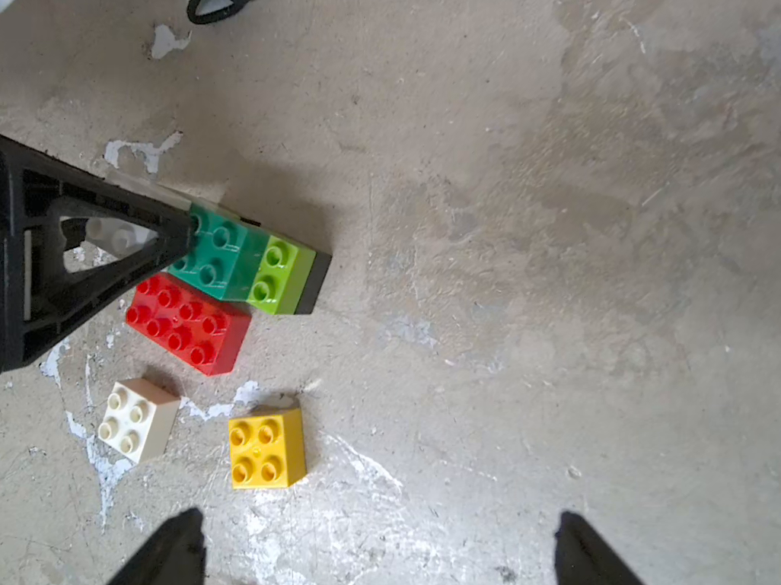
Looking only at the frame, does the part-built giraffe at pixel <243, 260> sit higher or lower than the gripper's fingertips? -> higher
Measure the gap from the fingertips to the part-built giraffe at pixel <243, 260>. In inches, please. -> 6.4
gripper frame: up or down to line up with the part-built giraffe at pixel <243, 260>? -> down
